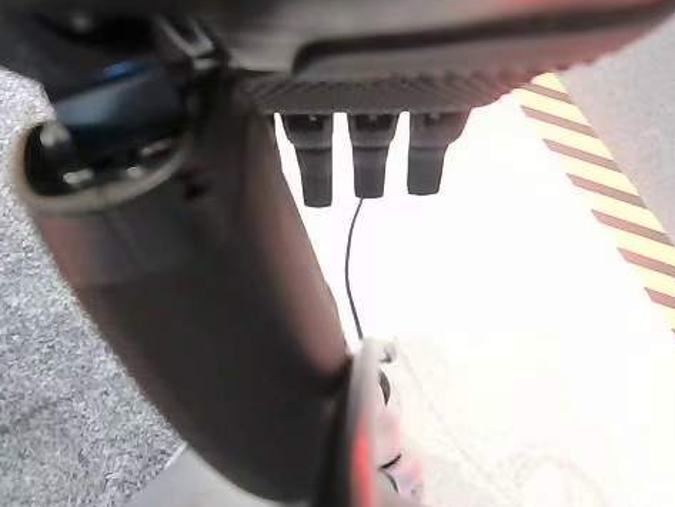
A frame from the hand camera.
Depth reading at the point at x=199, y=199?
2.3 inches

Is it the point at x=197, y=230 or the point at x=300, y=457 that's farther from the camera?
The point at x=300, y=457

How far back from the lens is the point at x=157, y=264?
2.3 inches

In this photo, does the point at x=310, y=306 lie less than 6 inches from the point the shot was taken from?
Yes

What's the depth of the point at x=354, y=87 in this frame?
2.6 inches

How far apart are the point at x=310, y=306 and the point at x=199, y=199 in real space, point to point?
1.3 inches

